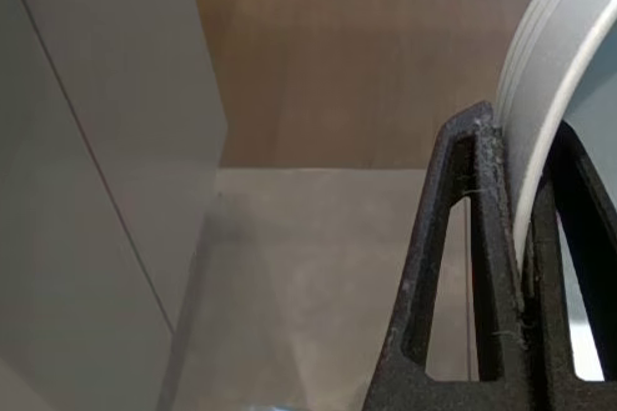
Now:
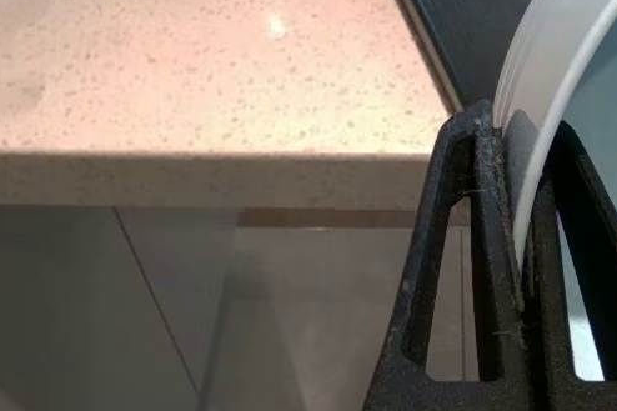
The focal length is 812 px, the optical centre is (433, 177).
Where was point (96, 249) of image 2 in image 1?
[44, 130]
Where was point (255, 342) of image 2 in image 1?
[239, 286]
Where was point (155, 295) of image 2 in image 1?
[120, 206]
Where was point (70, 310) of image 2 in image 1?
[8, 192]
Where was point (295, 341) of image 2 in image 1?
[283, 285]
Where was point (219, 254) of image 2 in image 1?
[198, 184]
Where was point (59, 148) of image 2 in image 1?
out of view
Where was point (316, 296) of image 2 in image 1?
[307, 239]
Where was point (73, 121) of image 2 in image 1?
out of view
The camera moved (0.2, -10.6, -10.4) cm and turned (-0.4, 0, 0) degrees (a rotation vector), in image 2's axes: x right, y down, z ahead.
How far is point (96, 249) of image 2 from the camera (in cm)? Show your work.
In image 1: (44, 130)
Lens distortion: small
Corrected for the turn = (44, 130) rotated by (0.4, 0, 0) degrees = (44, 124)
Parallax in y = 124 - 249 = -125 px
Pixels from centre = 124 - 177 = -53 px
Depth = (focal length * move down - pixels from centre * move ahead) / parallax = (812 * (-10.6) - (-53) * (-10.4)) / (-125) = (-8607.2 - 551.2) / (-125) = -9158.4 / (-125) = 73.3 cm
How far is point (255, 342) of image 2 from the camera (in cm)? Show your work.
In image 1: (239, 286)
Lens distortion: small
Corrected for the turn = (239, 286) rotated by (0.4, 0, 0) degrees = (239, 280)
Parallax in y = 280 - 342 = -62 px
Pixels from centre = 280 - 177 = 103 px
Depth = (focal length * move down - pixels from centre * move ahead) / parallax = (812 * (-10.6) - 103 * (-10.4)) / (-62) = (-8607.2 - (-1071.2)) / (-62) = -7536 / (-62) = 121.5 cm
